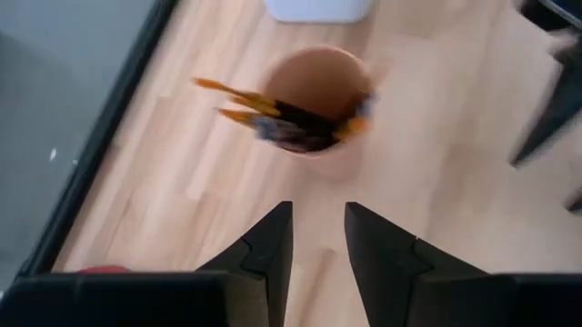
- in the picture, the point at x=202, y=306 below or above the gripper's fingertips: below
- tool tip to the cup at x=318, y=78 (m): 0.136
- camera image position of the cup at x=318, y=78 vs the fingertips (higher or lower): higher
